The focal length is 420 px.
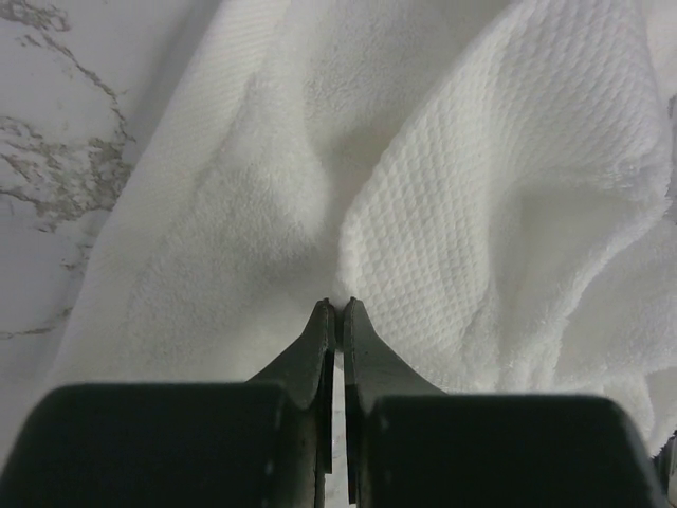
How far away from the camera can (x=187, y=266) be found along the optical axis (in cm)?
13.4

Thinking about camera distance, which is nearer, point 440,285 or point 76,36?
point 76,36

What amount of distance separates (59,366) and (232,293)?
5.5 cm

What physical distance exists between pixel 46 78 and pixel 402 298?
126 millimetres

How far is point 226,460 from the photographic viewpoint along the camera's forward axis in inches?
1.20

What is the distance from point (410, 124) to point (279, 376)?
9.4cm

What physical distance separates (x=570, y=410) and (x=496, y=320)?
0.161 metres

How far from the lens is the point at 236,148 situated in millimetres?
130

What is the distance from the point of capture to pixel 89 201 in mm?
116

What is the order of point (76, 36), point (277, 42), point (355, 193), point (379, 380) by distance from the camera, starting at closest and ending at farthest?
point (379, 380)
point (76, 36)
point (277, 42)
point (355, 193)

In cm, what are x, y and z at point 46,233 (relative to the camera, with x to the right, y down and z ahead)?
(-8.2, -0.6, 11.2)

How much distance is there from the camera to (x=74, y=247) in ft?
0.385

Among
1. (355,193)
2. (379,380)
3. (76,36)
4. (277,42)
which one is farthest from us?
(355,193)

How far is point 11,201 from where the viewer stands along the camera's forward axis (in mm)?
106

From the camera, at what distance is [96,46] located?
106 millimetres

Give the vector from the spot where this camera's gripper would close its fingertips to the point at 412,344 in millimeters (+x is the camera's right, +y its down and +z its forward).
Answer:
(28, 17, 16)

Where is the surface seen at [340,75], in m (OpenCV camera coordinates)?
(-0.002, -0.063, 0.146)

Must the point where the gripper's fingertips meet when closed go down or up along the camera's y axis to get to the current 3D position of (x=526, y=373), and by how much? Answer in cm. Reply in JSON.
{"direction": "down", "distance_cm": 3.7}

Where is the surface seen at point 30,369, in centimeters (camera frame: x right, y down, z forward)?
(-9.2, 3.4, 12.0)

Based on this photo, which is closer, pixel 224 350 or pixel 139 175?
pixel 139 175

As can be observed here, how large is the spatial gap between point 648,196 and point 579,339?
0.274ft

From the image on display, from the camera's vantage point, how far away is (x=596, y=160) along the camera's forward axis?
15.9 centimetres

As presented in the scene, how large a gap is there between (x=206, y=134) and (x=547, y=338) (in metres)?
0.167

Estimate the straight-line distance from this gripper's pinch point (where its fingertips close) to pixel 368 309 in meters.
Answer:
0.011

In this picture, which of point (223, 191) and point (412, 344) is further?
point (412, 344)

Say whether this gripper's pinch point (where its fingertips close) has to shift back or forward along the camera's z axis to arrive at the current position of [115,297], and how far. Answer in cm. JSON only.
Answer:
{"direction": "back", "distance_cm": 2.3}

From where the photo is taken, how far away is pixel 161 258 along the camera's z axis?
5.09 inches
